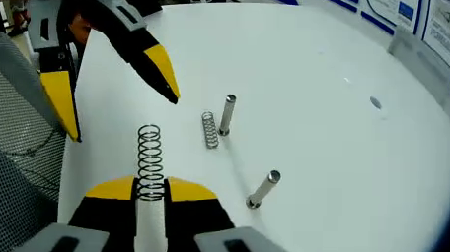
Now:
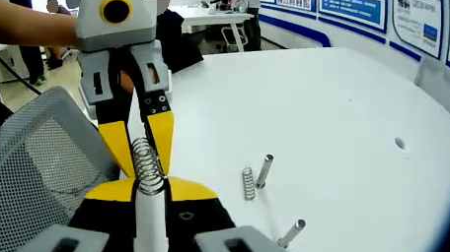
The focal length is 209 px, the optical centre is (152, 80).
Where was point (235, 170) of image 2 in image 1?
[194, 117]
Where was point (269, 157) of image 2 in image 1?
[231, 97]
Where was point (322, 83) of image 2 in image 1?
[288, 34]
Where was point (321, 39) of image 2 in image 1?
[289, 2]
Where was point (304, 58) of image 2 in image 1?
[273, 13]
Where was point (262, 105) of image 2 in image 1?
[224, 51]
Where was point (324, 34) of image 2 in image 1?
out of view
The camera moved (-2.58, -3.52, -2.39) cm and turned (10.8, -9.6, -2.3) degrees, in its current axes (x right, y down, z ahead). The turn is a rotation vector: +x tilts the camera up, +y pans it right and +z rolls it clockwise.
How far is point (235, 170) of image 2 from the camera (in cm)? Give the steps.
Same point in image 1: (194, 117)
Lens distortion: too large to triangulate
Estimated depth ≈ 28.6 cm
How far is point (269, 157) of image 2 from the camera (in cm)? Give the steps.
Same point in image 1: (231, 97)
Lens distortion: too large to triangulate
Estimated depth ≈ 22.8 cm
